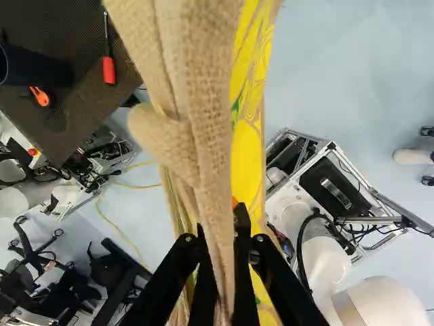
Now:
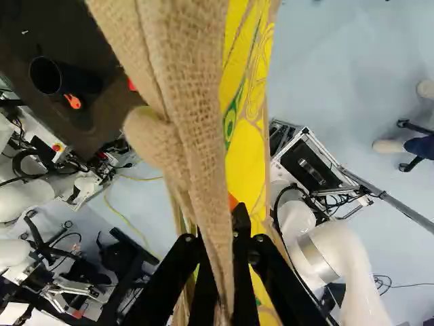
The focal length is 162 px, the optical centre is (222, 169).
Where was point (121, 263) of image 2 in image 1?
[110, 277]
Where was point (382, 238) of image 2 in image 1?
[401, 258]
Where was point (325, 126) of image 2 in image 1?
[340, 133]
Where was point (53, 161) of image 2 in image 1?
[31, 166]
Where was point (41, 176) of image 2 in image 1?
[15, 184]
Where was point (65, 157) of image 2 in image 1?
[45, 162]
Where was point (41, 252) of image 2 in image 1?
[30, 261]
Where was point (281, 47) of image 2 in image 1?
[290, 44]
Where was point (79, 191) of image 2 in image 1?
[57, 201]
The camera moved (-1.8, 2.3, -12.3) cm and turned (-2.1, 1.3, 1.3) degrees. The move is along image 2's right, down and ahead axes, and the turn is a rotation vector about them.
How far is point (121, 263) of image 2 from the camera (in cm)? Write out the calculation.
Match in image 1: (110, 277)
Lens distortion: small
Without the rotation = (110, 277) rotated by (2.1, -1.3, -1.3) degrees = (110, 273)
Disparity in x = 110 − 121 = -11 px
Pixels from centre = 110 − 222 = -112 px
Depth = (focal length × move right − pixels from centre × move ahead) ÷ disparity = (162 × (-1.8) − (-112) × (-12.3)) ÷ (-11) = (-291.6 − 1377.6) ÷ (-11) = -1669.2 ÷ (-11) = 151.7 cm
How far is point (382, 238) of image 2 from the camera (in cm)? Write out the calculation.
Match in image 1: (401, 258)
Lens distortion: too large to triangulate
Depth ≈ 147.4 cm
